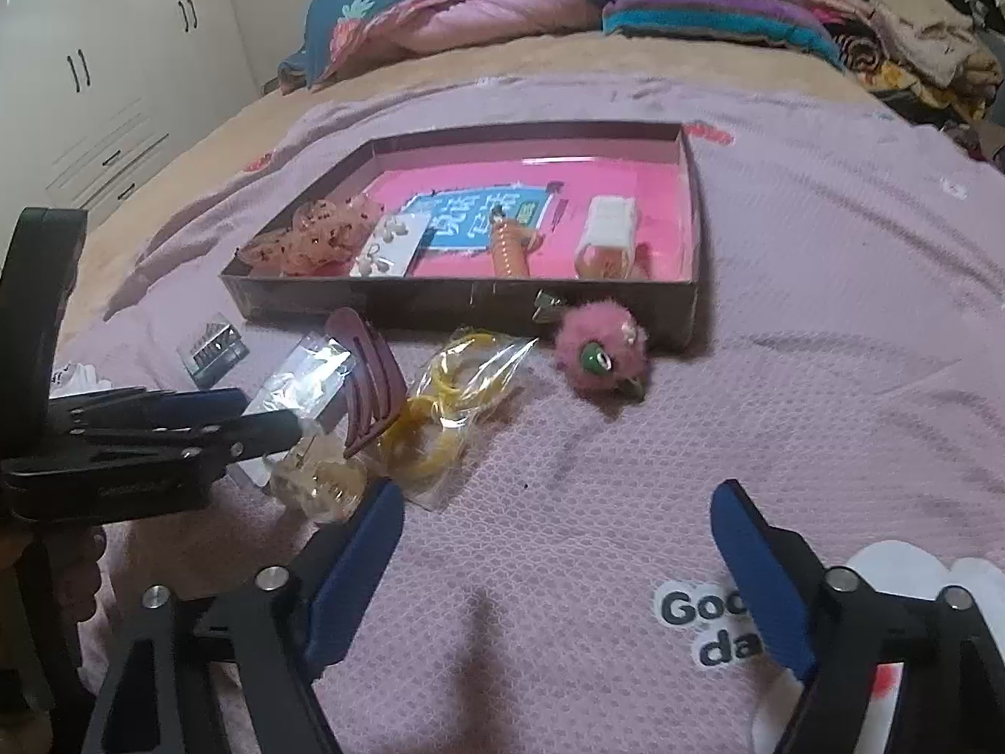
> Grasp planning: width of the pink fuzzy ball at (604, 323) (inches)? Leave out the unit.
1.5
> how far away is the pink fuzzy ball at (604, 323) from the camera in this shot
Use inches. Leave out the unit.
7.3
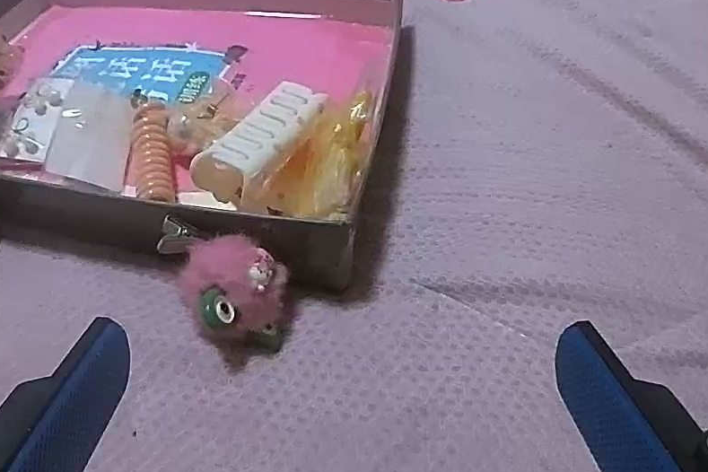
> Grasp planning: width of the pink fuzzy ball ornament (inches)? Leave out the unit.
1.5
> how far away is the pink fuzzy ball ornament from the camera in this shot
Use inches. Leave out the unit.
7.2
